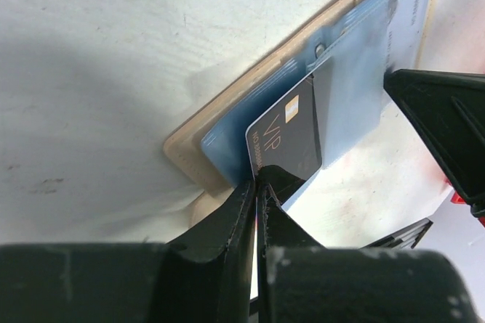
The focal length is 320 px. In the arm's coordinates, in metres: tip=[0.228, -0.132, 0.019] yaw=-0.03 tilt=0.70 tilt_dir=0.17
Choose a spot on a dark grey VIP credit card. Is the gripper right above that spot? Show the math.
Dark grey VIP credit card: pixel (283, 141)
Going straight down, the gripper lands at: (238, 170)
Offset right in the picture ≈ 0.017 m
Offset up in the picture ≈ 0.018 m
Picture right, in the arm's axes = (cos(yaw), sin(yaw)) = (cos(-0.03), sin(-0.03)) = (1.000, -0.030)
Picture up, in the arm's axes = (-sin(yaw), cos(yaw)) = (0.030, 1.000)
Move = offset right × picture right + offset up × picture up = 0.017 × (1.000, -0.030) + 0.018 × (0.030, 1.000) = (0.018, 0.017) m
Goal = tip + move = (0.228, -0.132) + (0.018, 0.017) = (0.246, -0.115) m
Distance to move = √(0.018² + 0.017²) = 0.025 m
Lined up (within 0.02 m)? 0.025 ≥ 0.02, so no
